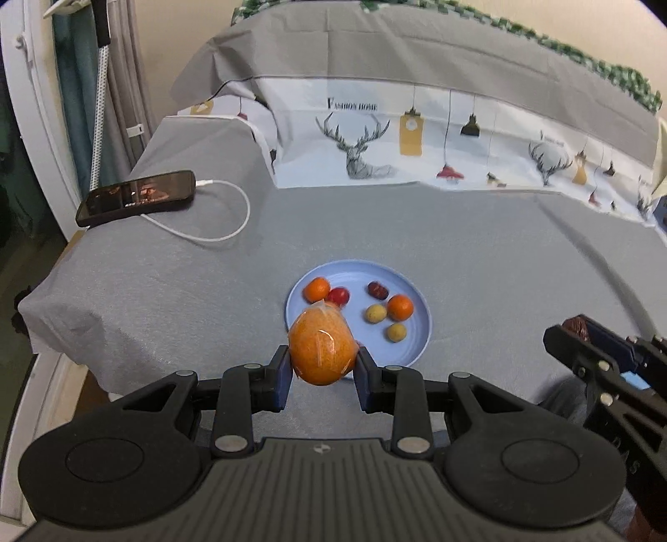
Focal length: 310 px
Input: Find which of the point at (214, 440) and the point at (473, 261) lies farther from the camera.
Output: The point at (473, 261)
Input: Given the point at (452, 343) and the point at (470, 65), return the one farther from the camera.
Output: The point at (470, 65)
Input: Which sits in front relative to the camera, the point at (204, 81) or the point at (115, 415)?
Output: The point at (115, 415)
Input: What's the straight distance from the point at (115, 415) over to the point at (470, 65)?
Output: 89.1 centimetres
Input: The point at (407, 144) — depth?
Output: 73.0 centimetres
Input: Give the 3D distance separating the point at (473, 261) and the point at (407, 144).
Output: 38.1 centimetres
